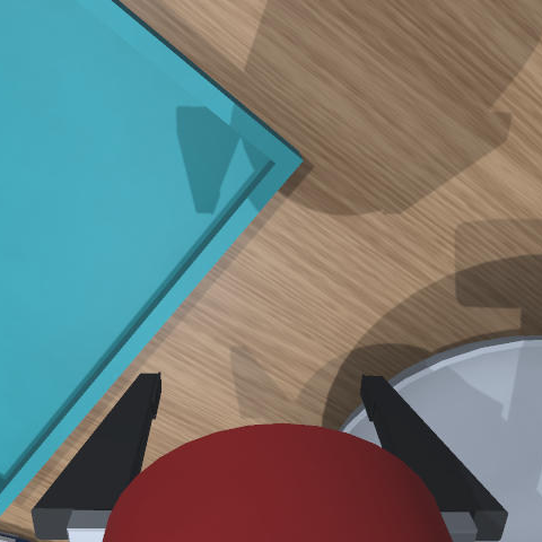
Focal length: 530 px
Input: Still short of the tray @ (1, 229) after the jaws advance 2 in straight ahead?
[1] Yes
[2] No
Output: 1
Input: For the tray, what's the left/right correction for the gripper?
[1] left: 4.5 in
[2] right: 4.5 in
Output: 1
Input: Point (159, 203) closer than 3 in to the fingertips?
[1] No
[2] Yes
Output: 1
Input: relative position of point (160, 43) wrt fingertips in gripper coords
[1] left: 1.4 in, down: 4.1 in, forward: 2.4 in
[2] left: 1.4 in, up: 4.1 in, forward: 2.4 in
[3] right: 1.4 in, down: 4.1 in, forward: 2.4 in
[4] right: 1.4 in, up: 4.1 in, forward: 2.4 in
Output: 2
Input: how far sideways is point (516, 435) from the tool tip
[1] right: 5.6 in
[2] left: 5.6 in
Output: 1
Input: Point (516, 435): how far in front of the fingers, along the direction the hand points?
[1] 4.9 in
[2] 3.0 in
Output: 2
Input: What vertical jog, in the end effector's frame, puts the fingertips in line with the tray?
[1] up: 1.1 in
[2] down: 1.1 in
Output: 1
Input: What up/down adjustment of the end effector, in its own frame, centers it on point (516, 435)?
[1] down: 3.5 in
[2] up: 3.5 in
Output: 1
